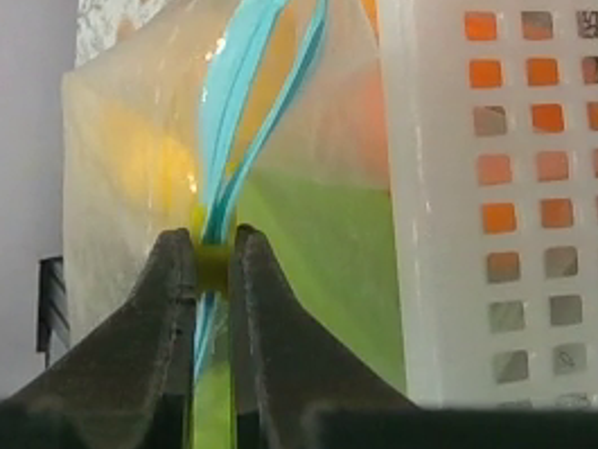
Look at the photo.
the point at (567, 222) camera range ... 0.198 m
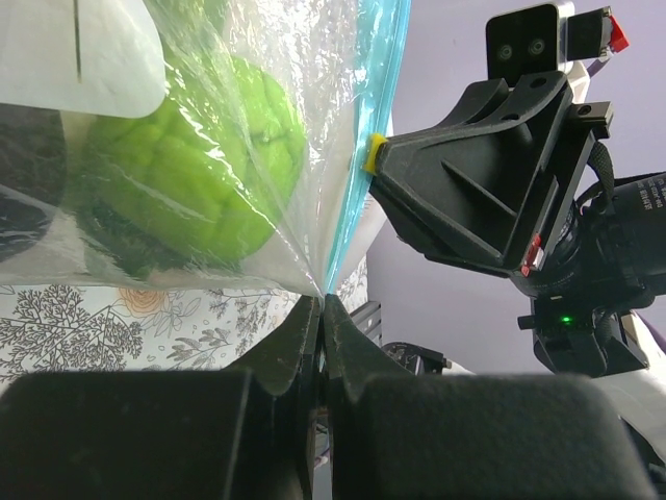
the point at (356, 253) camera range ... 0.334 m
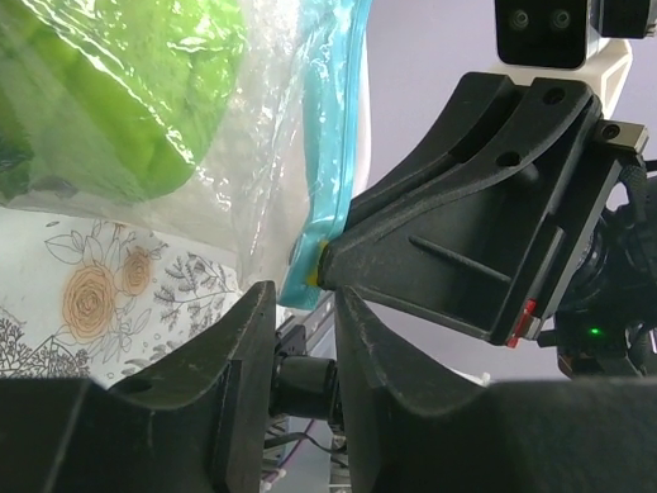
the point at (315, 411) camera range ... 0.501 m
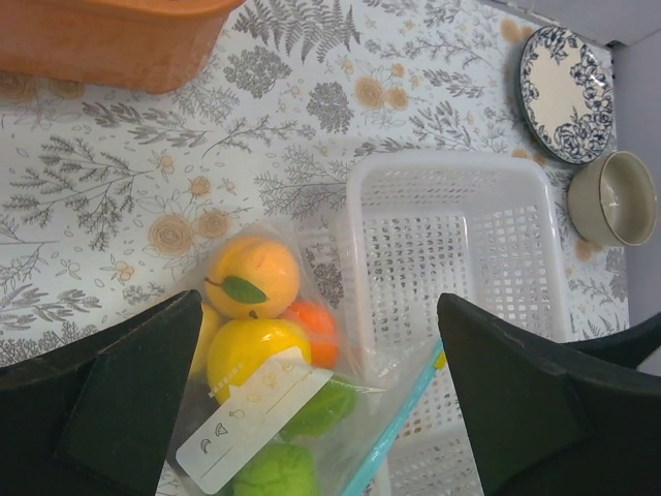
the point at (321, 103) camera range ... 0.461 m
